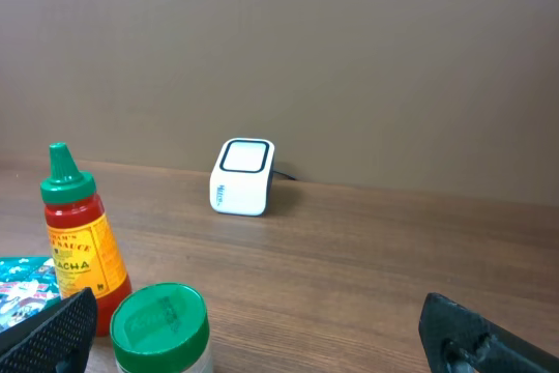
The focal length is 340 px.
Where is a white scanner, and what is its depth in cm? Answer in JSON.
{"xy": [242, 174], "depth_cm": 51.6}
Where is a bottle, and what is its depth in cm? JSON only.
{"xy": [88, 259], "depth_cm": 28.1}
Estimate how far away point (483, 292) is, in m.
0.367
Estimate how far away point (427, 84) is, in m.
0.521
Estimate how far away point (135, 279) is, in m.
0.392
